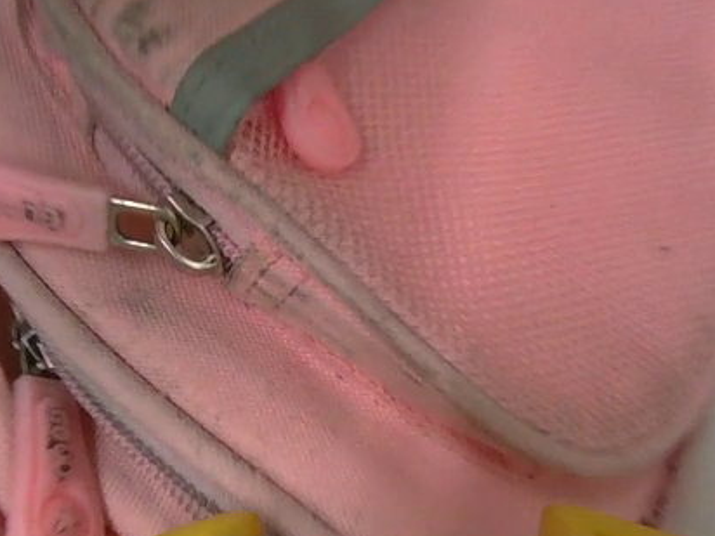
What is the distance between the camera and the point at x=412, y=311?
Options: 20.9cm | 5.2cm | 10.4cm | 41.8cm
10.4cm
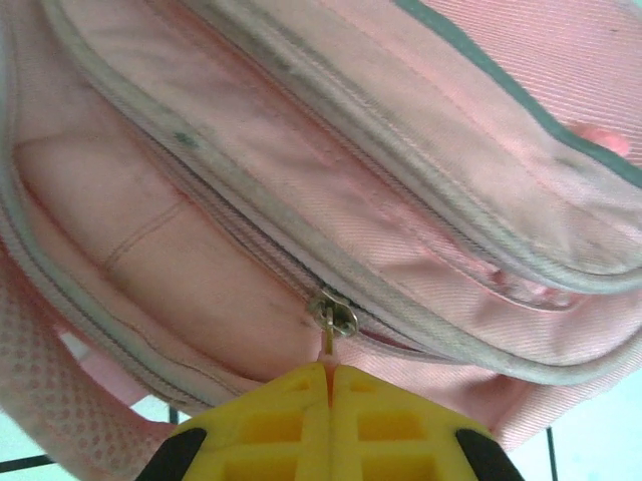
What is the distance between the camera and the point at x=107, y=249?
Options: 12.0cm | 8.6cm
12.0cm
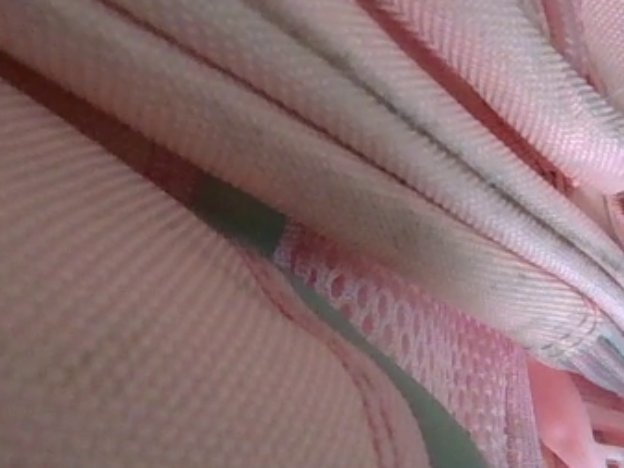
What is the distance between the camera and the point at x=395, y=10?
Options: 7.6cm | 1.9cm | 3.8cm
7.6cm
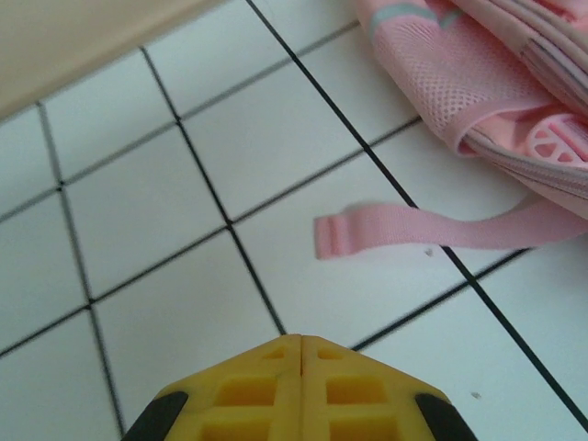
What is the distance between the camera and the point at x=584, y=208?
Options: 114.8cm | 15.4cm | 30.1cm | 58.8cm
15.4cm
